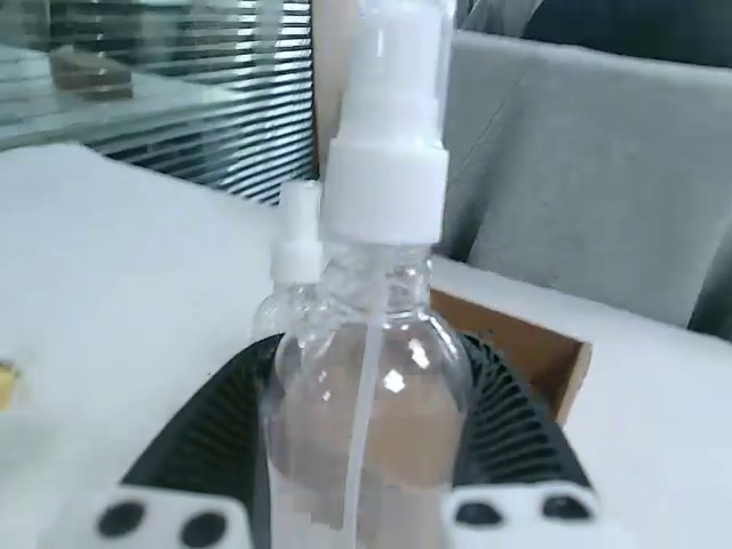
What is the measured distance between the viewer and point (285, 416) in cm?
10.3

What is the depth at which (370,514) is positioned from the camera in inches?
4.12

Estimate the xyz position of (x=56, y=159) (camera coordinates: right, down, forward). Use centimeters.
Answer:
(-43.0, -15.4, 69.2)

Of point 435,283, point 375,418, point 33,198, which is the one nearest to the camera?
point 375,418

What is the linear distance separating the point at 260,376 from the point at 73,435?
228 millimetres

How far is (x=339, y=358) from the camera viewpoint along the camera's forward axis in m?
0.100

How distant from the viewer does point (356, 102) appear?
8.9 centimetres

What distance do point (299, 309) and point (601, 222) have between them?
28.4cm

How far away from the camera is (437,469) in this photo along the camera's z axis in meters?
0.104

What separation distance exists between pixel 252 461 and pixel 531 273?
39.3 cm

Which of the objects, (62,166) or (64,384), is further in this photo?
(62,166)

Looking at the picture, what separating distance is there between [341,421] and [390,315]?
0.023 meters

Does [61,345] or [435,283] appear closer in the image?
[61,345]

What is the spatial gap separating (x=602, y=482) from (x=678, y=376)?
0.408 feet

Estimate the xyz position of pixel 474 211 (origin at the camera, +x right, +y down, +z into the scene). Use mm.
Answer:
(88, -58, 470)

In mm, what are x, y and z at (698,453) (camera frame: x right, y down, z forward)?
(183, 102, 295)

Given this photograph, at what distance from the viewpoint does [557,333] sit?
11.92 inches

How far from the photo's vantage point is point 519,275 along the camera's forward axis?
0.454 m

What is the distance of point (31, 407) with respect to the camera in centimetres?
29.3

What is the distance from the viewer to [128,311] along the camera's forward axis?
15.27 inches

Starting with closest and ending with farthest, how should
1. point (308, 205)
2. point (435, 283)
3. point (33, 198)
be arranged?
point (308, 205) < point (435, 283) < point (33, 198)

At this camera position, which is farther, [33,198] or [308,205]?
[33,198]

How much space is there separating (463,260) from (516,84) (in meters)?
0.166
